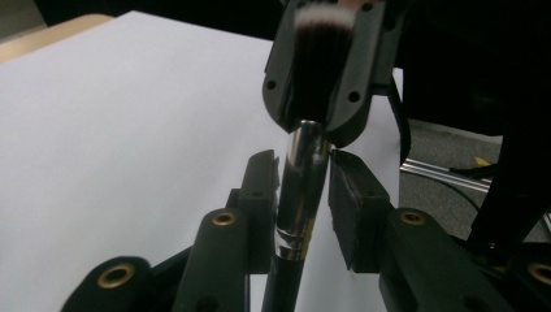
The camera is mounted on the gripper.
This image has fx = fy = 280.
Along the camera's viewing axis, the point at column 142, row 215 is 9 inches out.
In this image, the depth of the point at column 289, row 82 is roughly 3 inches.
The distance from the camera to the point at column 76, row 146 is 10 inches.
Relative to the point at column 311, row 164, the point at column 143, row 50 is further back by 13 inches.
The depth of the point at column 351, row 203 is 3 inches.
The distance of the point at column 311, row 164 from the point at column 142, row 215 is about 7 inches.
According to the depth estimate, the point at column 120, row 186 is 9 inches from the camera.
